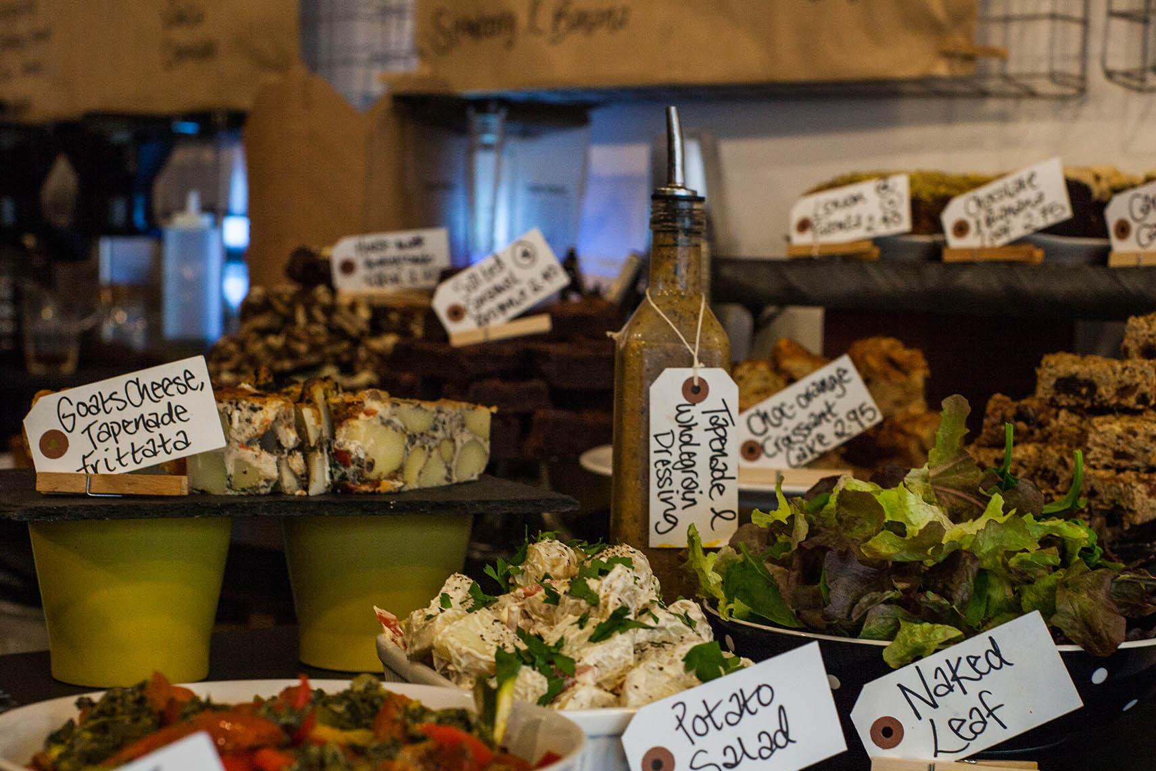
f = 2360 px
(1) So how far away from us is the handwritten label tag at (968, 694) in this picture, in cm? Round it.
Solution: approximately 107 centimetres
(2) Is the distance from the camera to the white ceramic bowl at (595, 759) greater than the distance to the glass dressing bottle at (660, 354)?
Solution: no
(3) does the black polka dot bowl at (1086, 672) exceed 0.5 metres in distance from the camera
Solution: yes
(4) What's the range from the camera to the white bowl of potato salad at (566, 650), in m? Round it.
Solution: approximately 1.02 metres
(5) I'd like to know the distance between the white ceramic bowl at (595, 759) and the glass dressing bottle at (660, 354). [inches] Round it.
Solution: approximately 11 inches
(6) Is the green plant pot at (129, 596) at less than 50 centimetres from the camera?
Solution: no
